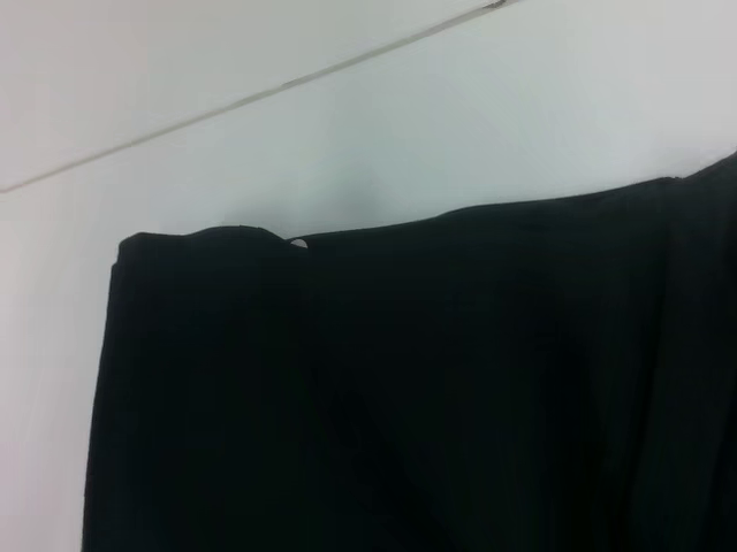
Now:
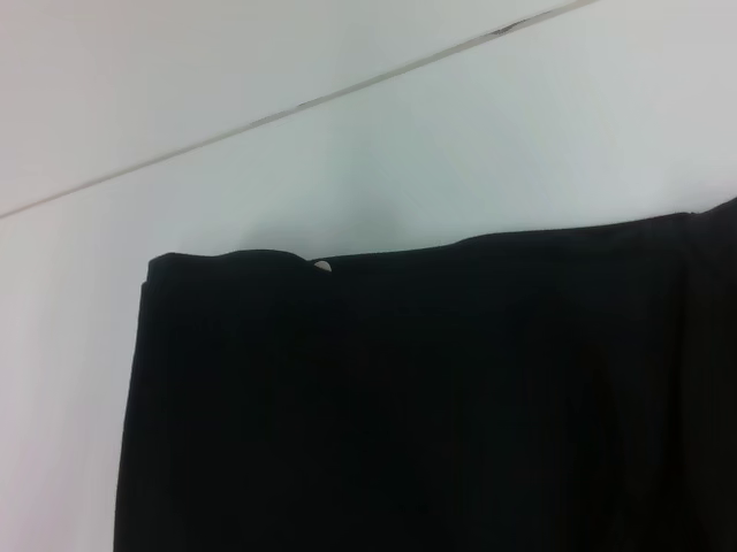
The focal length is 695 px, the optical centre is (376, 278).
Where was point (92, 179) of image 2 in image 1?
[76, 164]
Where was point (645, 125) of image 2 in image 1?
[630, 91]
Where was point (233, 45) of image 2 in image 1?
[217, 25]
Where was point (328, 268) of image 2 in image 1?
[305, 246]
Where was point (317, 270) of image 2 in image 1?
[293, 249]
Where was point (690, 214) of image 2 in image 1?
[674, 179]
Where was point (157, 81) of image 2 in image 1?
[141, 63]
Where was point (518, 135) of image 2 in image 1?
[502, 105]
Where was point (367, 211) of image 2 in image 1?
[349, 186]
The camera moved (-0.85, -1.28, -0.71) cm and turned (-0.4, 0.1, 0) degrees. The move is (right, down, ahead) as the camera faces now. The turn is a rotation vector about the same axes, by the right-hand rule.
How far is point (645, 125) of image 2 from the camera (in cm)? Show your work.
In image 1: (630, 91)
Lens distortion: small
Without the rotation = (630, 91) rotated by (0.4, -0.1, 0) degrees = (629, 86)
Parallax in y = 86 - 125 = -39 px
Pixels from centre = 86 - 278 = -192 px
Depth = (focal length × move down - pixels from centre × move ahead) / parallax = (695 × (-1.28) - (-192) × (-0.71)) / (-39) = (-889.6 - 136.32) / (-39) = -1025.92 / (-39) = 26.3 cm
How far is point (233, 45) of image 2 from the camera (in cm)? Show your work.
In image 1: (217, 25)
Lens distortion: small
Without the rotation = (217, 25) rotated by (0.4, -0.1, 0) degrees = (215, 19)
Parallax in y = 19 - 45 = -26 px
Pixels from centre = 19 - 278 = -259 px
Depth = (focal length × move down - pixels from centre × move ahead) / parallax = (695 × (-1.28) - (-259) × (-0.71)) / (-26) = (-889.6 - 183.89) / (-26) = -1073.49 / (-26) = 41.3 cm
